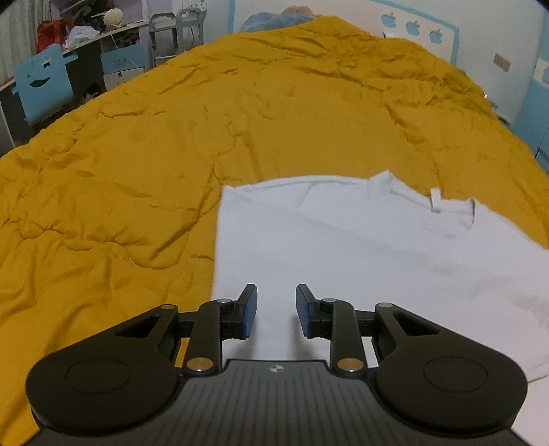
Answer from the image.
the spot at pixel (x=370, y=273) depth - 0.24 meters
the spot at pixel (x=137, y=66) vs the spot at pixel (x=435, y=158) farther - The spot at pixel (x=137, y=66)
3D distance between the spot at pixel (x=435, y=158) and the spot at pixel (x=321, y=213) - 0.30 meters
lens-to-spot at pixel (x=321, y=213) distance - 0.29 meters
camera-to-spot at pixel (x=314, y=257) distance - 0.25 meters
